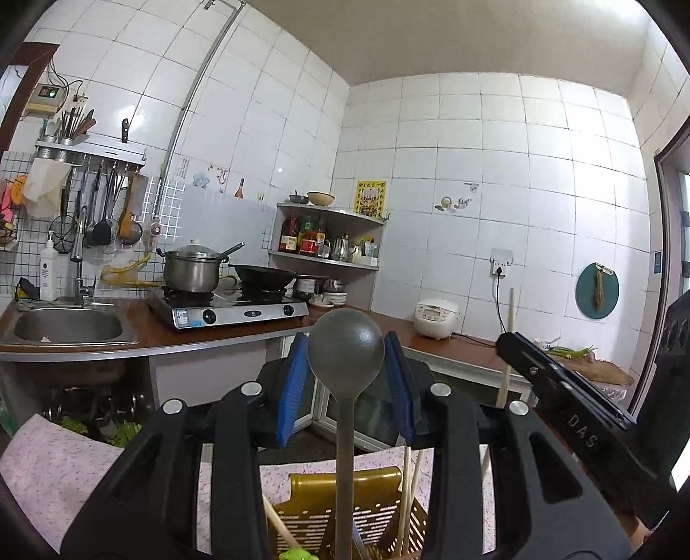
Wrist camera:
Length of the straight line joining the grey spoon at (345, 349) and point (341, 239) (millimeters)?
1620mm
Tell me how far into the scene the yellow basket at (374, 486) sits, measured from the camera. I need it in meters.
0.186m
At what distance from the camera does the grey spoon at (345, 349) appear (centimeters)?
11.0cm
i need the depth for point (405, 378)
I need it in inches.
3.4in
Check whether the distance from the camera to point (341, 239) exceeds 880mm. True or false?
true
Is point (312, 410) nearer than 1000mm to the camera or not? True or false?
false
